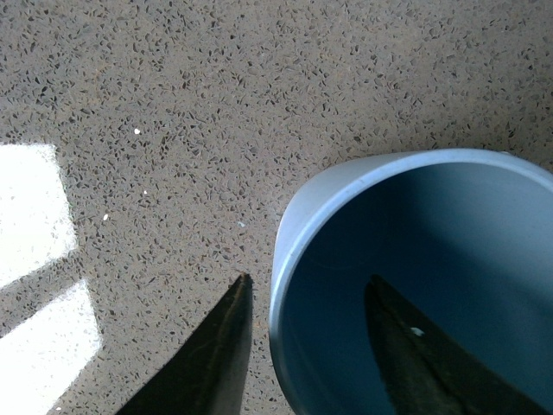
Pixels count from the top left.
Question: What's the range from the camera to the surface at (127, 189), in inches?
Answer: 6.7

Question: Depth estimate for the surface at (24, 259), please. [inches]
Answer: 6.8

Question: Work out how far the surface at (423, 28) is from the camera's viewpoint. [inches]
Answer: 6.4

